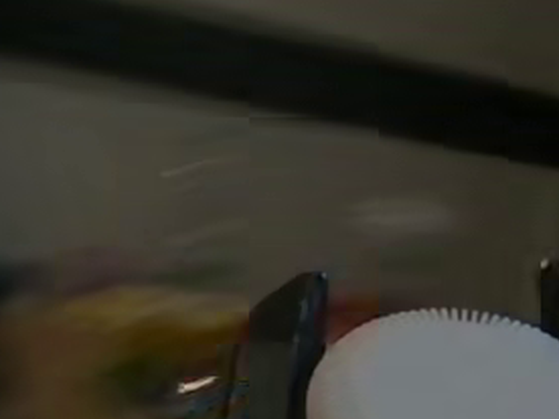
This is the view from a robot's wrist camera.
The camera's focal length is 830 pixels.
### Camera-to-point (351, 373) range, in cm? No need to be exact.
Around 7 centimetres.

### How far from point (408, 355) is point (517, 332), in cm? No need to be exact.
Around 1 centimetre.

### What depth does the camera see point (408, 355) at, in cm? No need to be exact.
Around 8 centimetres.

